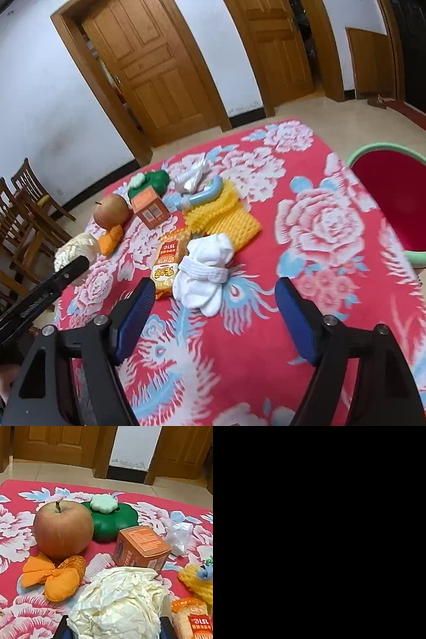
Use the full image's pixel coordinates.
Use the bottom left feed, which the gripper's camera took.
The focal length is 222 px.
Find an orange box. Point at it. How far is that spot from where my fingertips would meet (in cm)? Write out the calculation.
Where the fingertips would meet: pixel (118, 622), depth ~ 13.1 cm
Orange box: pixel (141, 548), depth ~ 23.5 cm
Ahead = object depth - fingertip depth = 23.5 - 13.1 = 10.4 cm
Right of the fingertips ~ 2.4 cm
Down from the fingertips ~ -5.2 cm
Distance = sqrt(ahead**2 + right**2 + down**2) = sqrt(10.4**2 + 2.4**2 + (-5.2)**2) = 11.9 cm
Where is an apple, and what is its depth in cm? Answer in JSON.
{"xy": [64, 530], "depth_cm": 22.0}
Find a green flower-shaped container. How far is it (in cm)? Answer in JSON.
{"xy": [112, 517], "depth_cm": 30.0}
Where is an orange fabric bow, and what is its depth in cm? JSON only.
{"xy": [57, 579], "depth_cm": 20.6}
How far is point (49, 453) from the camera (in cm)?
177.8
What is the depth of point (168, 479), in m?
2.182
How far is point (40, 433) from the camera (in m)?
1.639
